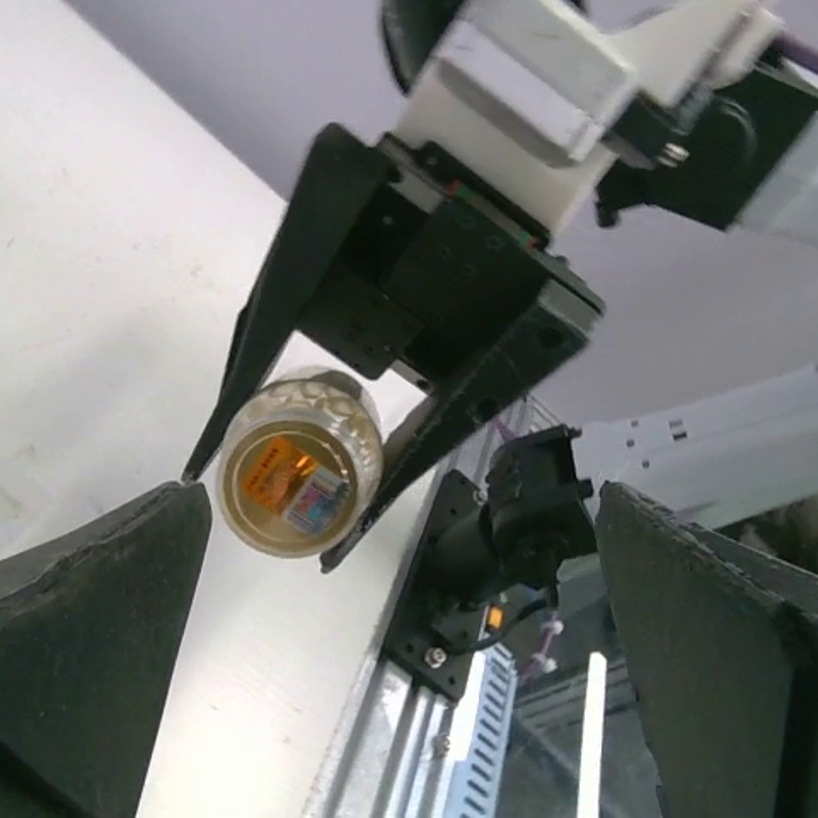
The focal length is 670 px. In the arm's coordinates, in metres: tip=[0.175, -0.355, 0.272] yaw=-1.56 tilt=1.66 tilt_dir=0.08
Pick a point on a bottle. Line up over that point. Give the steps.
Bottle: pixel (300, 464)
Going straight down, the gripper lands at: (49, 783)
Gap right in the image ≈ -0.012 m (measured in the arm's xy plane; from this camera angle, the point appears right of the landing spot)
Gap up in the image ≈ 0.023 m
Image right, in the arm's axes = (cos(yaw), sin(yaw)) = (cos(-1.56), sin(-1.56)) = (0.011, -1.000)
Image up, in the arm's axes = (-sin(yaw), cos(yaw)) = (1.000, 0.011)
Move = gap right · image right + gap up · image up = -0.012 · (0.011, -1.000) + 0.023 · (1.000, 0.011) = (0.023, 0.012) m
New position = tip + move = (0.175, -0.355) + (0.023, 0.012) = (0.198, -0.343) m
Length of the move = √(0.023² + 0.012²) = 0.026 m
Lined up to begin with (within 0.02 m)? 0.026 ≥ 0.02, so no
